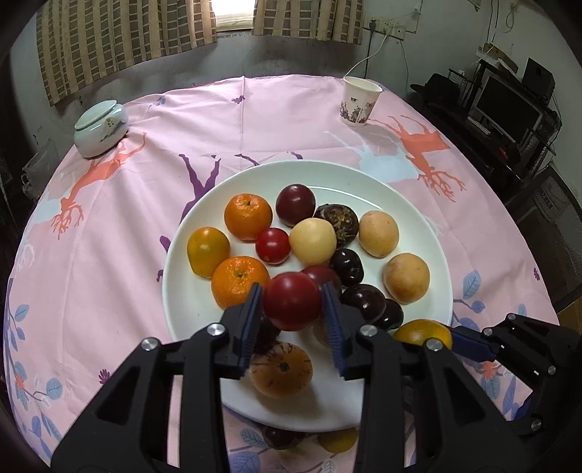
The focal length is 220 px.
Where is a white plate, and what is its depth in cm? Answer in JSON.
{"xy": [330, 404], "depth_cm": 12.5}
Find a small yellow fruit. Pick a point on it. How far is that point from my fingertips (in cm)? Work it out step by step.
Where the fingertips would meet: at (290, 289), depth ≈ 13.1 cm
Small yellow fruit: at (312, 238), depth ≈ 17.1 cm
Forward = object depth − fingertip depth = 17.1 − 13.1 = 4.0 cm
Right of the fingertips ≈ 1.7 cm
Down from the fingertips ≈ -2.9 cm
Straight-line distance = √(forward² + right² + down²) = √(4.0² + 1.7² + (-2.9)²) = 5.2 cm
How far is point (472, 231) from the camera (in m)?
0.24
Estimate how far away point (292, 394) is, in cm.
11.6
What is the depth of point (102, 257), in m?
0.19
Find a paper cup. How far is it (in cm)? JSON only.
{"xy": [360, 92], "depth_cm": 30.8}
